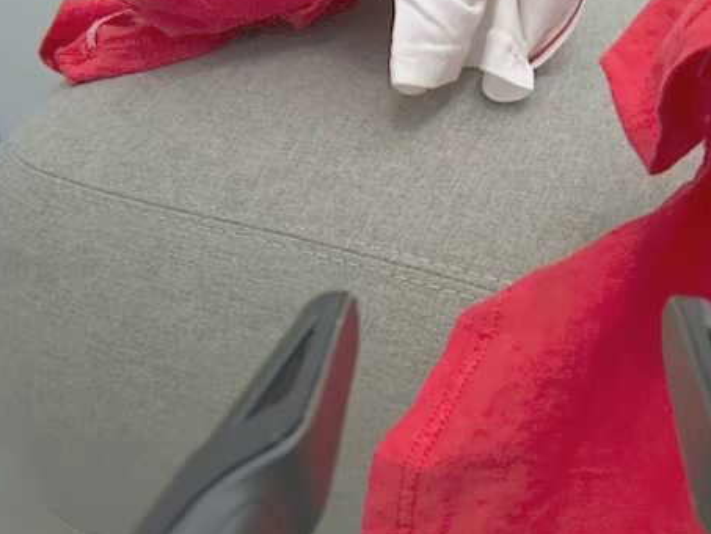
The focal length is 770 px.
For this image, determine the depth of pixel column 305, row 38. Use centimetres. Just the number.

39.0

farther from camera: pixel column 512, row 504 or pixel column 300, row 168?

pixel column 300, row 168

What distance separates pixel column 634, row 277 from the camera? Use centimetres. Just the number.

22.0

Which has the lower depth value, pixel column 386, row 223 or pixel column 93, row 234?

pixel column 386, row 223

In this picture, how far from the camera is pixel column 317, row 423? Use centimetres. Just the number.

9.6

